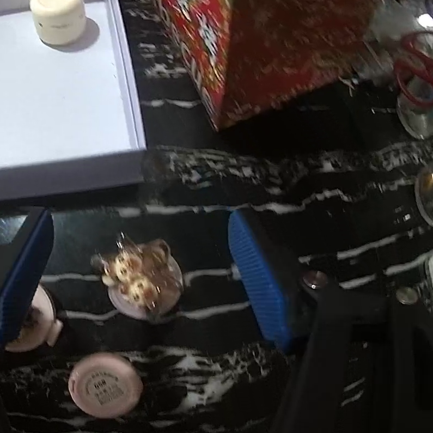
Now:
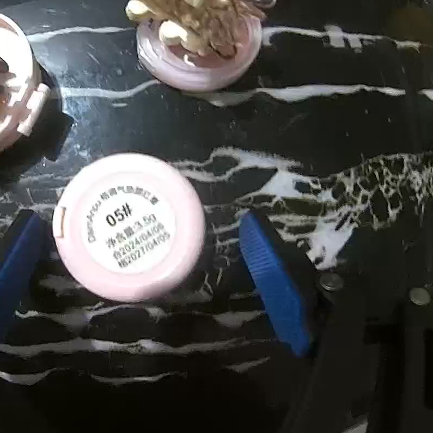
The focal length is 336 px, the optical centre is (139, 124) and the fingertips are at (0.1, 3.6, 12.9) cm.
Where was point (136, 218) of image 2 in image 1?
[108, 385]
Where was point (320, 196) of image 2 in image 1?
[211, 367]
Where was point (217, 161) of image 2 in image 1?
[151, 352]
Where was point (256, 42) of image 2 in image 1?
[180, 286]
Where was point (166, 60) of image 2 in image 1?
[125, 305]
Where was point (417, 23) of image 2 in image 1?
[316, 237]
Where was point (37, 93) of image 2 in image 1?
[55, 325]
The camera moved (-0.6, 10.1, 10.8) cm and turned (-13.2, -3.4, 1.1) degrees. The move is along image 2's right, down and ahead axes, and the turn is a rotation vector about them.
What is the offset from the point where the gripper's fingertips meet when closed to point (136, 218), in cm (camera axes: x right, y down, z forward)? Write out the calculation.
In image 1: (108, 385)
Lens distortion: too large to triangulate
Depth ~ 10.0 cm
Right of the camera = (x - centre x) * depth / focal length = (136 - 139) * 10.0 / 336 = -0.1 cm
Down from the camera = (y - centre y) * depth / focal length = (218 - 124) * 10.0 / 336 = 2.8 cm
Offset = (right, down, depth) - fingertips = (-0.1, 2.8, 10.0) - (0.1, 3.6, 12.9) = (-0.2, -0.8, -2.9) cm
Would the fingertips close on that exact spot? maybe
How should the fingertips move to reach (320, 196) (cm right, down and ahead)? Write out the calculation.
In image 1: (211, 367)
Lens distortion: large, but it mostly cancels out here
Without the rotation = (211, 367) rotated by (13.2, 3.4, -1.1) degrees = (225, 265)
Disparity in x = 225 - 320 = -95 px
Pixels from centre = 225 - 139 = 86 px
Depth = (focal length * move right - pixels from centre * move ahead) / disparity = (336 * (-0.6) - 86 * 10.8) / (-95) = (-201.6 - 928.8) / (-95) = -1130.4 / (-95) = 11.9 cm
Right of the camera ~ 7.3 cm
Down from the camera ~ 2.9 cm
Offset = (right, down, depth) - fingertips = (7.3, 2.9, 11.9) - (0.1, 3.6, 12.9) = (7.2, -0.7, -1.0) cm
Would the fingertips close on that exact spot? no
